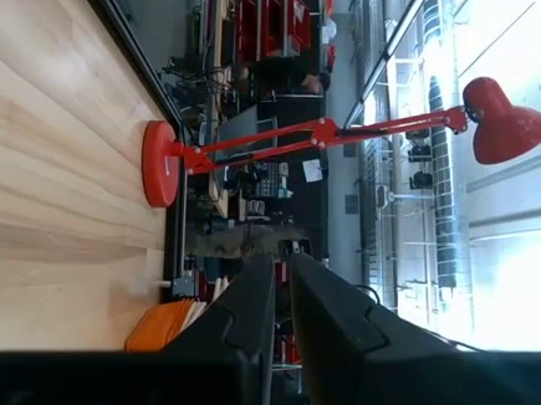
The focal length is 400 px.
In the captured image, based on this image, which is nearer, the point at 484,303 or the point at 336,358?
the point at 336,358

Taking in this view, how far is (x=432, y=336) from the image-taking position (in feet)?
0.21

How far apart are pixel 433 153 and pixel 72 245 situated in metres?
4.21

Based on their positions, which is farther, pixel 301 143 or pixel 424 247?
pixel 424 247

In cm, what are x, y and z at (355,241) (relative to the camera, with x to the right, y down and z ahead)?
(99.7, 46.7, 486.0)

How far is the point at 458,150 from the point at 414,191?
608mm

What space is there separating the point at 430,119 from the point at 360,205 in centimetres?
433.5

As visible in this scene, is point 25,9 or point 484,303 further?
point 484,303

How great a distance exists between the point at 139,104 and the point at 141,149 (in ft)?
0.22

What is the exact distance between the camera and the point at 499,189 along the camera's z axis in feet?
11.38

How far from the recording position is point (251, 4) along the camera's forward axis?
16.518 feet

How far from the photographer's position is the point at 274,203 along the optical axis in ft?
15.68

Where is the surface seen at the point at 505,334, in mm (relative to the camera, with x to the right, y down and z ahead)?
(1827, 1034, 3220)

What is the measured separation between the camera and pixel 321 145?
2.273 feet

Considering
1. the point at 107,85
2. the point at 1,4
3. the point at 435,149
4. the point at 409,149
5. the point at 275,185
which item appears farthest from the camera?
the point at 275,185

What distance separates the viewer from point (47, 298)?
34.1 centimetres

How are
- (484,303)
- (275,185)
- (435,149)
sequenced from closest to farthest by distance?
(484,303), (435,149), (275,185)

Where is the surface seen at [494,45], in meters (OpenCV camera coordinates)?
(1.896, -1.337, 3.512)

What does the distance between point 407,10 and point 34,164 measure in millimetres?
4623

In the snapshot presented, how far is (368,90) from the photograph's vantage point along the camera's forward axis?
4.85 meters

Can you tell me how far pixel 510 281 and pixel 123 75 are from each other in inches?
137.26

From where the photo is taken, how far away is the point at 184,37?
3.61 metres

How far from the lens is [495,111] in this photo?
2.117ft
